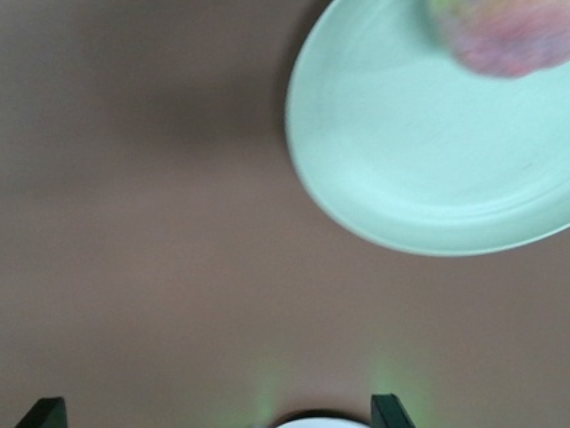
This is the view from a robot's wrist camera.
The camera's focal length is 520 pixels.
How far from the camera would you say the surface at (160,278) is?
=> 45.9 centimetres
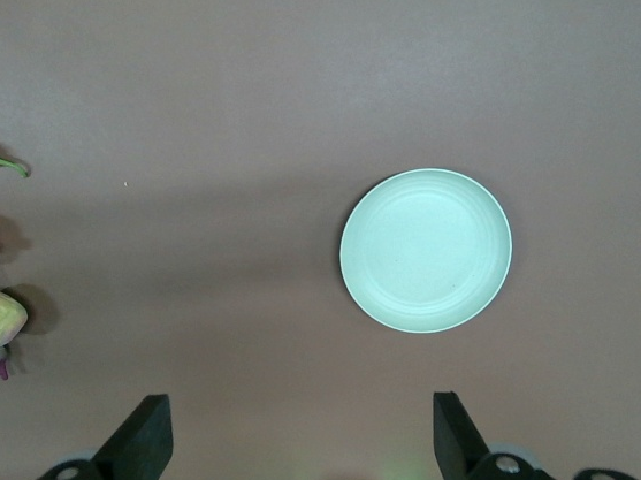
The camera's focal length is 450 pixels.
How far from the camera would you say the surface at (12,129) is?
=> 58.1 centimetres
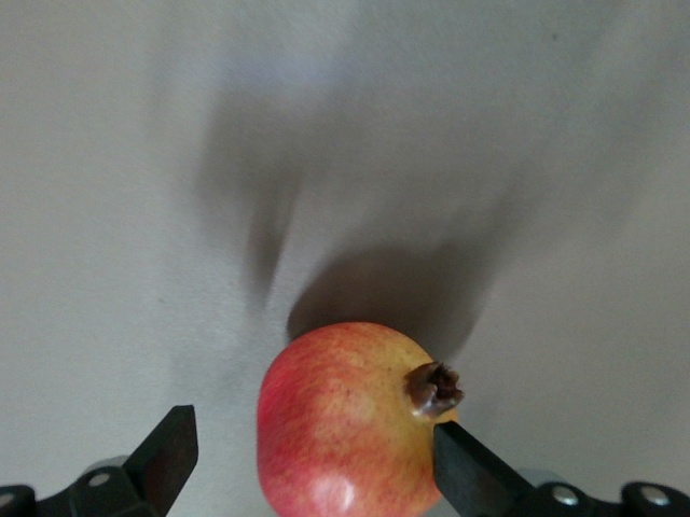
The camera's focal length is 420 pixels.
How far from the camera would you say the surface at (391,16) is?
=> 13.1 centimetres
